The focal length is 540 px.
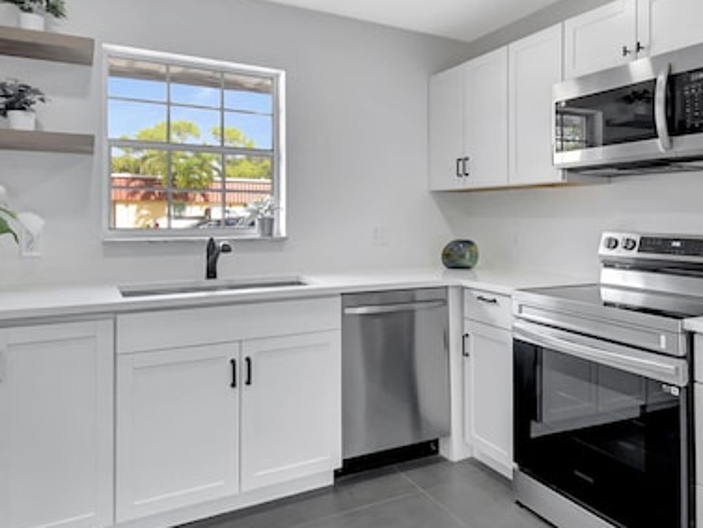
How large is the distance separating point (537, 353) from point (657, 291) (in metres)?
0.62

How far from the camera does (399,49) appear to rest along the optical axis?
351cm

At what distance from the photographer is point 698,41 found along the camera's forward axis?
195 centimetres

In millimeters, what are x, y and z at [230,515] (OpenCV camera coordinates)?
(-527, 1105, 2581)

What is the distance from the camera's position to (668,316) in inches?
72.7

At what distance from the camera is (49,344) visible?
7.12 feet

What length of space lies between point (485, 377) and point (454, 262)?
0.75 metres

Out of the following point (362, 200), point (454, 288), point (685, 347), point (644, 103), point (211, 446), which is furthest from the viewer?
point (362, 200)

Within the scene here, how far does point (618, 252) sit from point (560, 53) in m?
1.03

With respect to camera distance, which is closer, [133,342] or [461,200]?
[133,342]

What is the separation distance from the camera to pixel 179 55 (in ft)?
9.58

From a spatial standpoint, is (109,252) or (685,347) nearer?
(685,347)

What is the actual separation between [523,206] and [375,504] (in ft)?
6.16

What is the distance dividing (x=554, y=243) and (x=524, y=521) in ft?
4.80

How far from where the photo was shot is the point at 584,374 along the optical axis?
216cm

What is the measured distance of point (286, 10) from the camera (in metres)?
3.15

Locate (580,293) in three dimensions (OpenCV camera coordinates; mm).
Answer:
(1040, 128, 2407)

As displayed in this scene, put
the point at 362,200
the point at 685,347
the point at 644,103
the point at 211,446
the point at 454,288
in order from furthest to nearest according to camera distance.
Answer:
the point at 362,200, the point at 454,288, the point at 211,446, the point at 644,103, the point at 685,347

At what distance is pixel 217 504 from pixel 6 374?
3.40 ft

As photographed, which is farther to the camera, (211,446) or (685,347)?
(211,446)

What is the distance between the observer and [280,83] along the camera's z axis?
127 inches

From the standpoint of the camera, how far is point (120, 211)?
2924 millimetres

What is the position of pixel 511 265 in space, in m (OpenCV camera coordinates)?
(1.03, 0.00, 3.42)
